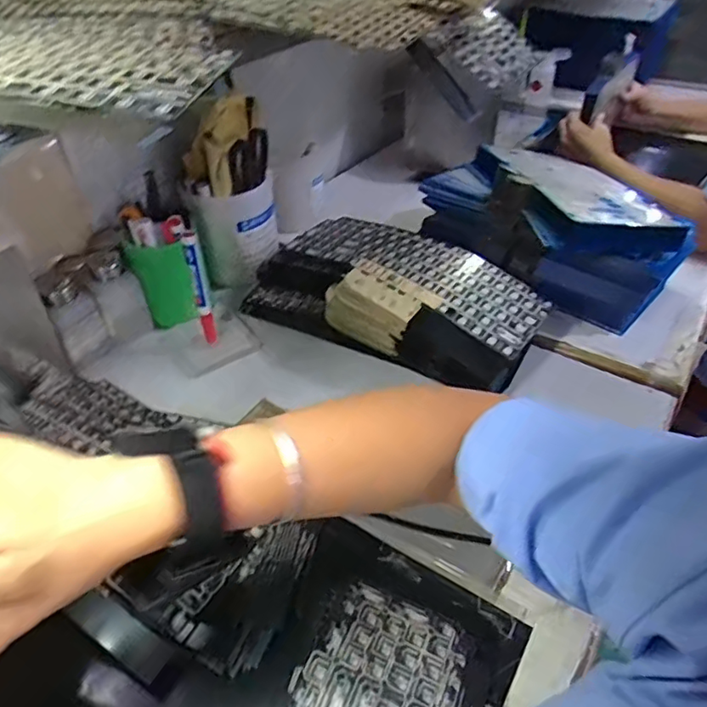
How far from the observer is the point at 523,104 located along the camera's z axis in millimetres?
1372

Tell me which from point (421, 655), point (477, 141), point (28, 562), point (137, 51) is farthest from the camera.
point (477, 141)

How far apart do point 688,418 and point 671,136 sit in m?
0.589

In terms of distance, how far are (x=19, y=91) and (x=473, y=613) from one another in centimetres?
44.8

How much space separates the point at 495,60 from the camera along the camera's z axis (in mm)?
500

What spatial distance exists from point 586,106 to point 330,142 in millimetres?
585

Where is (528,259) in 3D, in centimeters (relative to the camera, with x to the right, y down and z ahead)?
(22.3, -12.0, 72.8)

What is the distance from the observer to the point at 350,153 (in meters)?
1.191

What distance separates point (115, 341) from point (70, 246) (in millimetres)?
118

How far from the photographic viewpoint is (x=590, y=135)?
980 millimetres

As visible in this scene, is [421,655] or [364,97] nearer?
[421,655]

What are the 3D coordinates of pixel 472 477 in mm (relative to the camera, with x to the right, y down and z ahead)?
(70, 73, 336)

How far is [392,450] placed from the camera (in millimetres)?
339

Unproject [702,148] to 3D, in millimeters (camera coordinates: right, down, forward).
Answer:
(729, -429, 1193)

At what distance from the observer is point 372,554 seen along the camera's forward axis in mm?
482

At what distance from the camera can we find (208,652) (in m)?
0.415

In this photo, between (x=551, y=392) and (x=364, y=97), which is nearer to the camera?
(x=551, y=392)

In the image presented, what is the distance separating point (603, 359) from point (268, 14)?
49.5 centimetres

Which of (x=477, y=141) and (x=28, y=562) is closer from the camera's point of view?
(x=28, y=562)

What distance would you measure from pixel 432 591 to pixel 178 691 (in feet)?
0.668

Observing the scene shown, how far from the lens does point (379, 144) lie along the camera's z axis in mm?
1142

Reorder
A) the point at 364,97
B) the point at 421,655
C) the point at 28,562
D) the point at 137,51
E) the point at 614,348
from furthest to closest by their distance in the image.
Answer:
the point at 364,97 → the point at 614,348 → the point at 421,655 → the point at 137,51 → the point at 28,562

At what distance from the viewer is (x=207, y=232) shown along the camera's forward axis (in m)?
0.729
